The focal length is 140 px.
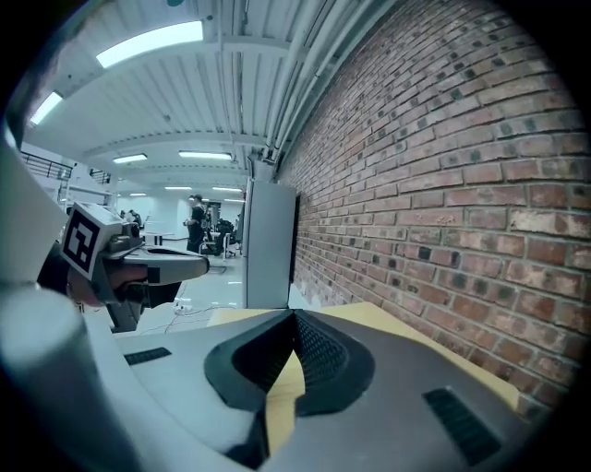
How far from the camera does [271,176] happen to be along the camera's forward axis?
375.4 cm

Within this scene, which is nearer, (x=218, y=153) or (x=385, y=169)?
(x=385, y=169)

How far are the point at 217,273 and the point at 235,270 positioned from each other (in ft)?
1.43

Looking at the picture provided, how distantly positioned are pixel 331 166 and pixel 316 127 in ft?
2.29

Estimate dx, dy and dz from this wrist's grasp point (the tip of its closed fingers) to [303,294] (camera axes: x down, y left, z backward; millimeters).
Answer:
(503, -88, -1257)

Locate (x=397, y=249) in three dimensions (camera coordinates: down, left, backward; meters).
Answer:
(0.036, -0.391, -0.465)

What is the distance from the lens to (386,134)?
479 millimetres

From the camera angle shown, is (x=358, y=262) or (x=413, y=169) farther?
(x=358, y=262)

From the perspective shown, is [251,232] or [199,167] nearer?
[251,232]

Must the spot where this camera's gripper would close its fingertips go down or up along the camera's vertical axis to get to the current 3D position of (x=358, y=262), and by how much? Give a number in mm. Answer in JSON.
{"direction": "down", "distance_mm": 60}

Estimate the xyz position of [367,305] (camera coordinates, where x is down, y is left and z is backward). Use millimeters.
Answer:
(279, -308, -522)

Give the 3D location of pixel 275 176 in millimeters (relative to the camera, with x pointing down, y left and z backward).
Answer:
(-1884, 583, -3890)

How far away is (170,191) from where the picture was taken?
3.49m

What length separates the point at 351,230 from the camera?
0.74 m

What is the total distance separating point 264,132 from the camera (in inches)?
92.56

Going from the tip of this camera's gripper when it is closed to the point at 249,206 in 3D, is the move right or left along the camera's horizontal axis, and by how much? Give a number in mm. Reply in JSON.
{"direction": "left", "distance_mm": 478}

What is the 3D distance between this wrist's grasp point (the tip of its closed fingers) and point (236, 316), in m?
0.37

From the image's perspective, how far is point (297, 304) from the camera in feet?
4.73

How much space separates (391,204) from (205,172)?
4932 mm

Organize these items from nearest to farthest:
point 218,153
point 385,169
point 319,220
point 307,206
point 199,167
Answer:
point 385,169, point 319,220, point 307,206, point 218,153, point 199,167

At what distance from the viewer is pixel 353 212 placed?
73.1 cm

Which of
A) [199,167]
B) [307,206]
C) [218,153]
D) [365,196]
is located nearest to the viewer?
[365,196]

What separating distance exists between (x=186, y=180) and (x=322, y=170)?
4.67 m

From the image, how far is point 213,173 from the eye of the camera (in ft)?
12.30

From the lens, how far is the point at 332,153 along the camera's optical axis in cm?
93.7

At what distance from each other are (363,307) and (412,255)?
277 mm

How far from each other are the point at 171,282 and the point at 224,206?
4462 mm
